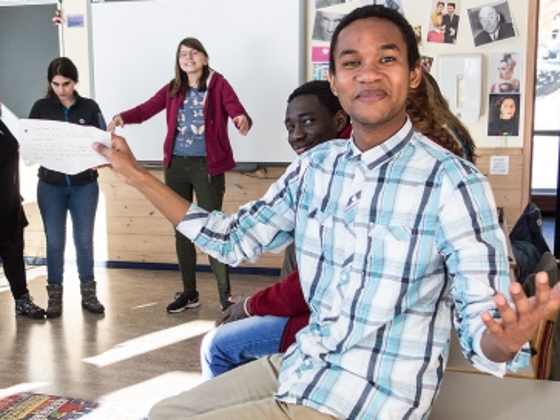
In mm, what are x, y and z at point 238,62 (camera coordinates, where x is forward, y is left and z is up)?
(5045, 267, 941)

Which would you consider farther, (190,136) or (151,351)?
(190,136)

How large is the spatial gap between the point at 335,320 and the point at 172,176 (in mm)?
3141

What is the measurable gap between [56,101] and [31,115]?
151 mm

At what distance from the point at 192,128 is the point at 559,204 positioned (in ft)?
9.12

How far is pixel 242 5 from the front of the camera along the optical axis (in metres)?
4.97

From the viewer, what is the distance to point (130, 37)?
17.0 ft

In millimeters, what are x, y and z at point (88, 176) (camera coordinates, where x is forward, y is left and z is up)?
(4257, 1045, 181)

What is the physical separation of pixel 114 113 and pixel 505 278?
4.30 meters

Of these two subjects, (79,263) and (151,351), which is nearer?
(151,351)

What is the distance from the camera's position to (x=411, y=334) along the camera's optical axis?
4.67ft

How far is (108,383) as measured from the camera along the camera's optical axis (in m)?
3.35

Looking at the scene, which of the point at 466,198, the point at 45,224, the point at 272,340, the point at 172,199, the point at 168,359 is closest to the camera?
the point at 466,198

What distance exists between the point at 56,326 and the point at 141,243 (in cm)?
141

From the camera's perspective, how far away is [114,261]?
5.57 m

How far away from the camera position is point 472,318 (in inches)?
52.3

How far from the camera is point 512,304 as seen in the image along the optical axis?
50.6 inches

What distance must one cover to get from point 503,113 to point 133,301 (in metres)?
2.51

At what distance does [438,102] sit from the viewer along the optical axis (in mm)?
3150

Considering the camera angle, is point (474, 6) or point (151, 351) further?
point (474, 6)

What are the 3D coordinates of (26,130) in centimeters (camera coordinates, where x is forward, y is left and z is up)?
(207, 67, 21)

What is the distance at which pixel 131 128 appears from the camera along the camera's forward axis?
5.29 metres

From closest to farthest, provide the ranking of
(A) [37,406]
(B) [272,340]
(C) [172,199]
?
(C) [172,199] < (B) [272,340] < (A) [37,406]
